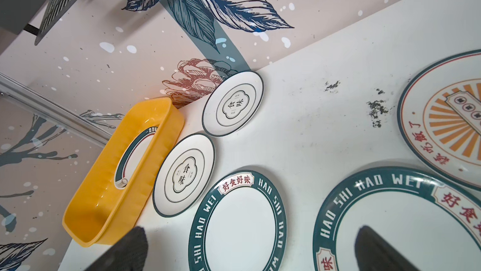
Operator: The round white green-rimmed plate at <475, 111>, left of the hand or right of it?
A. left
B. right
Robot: B
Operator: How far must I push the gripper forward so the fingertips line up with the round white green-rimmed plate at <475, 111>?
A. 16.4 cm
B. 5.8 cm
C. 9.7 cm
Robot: A
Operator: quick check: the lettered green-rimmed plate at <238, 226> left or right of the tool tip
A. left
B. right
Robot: A
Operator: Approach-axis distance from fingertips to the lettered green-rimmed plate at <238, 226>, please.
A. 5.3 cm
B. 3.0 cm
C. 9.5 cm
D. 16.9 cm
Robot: D
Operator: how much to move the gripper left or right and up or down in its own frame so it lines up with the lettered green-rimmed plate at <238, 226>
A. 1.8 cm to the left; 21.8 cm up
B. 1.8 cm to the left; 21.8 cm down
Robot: B
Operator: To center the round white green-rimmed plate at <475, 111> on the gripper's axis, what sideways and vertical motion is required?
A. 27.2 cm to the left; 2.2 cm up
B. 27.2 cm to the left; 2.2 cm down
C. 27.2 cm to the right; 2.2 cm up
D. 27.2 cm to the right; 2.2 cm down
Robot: D
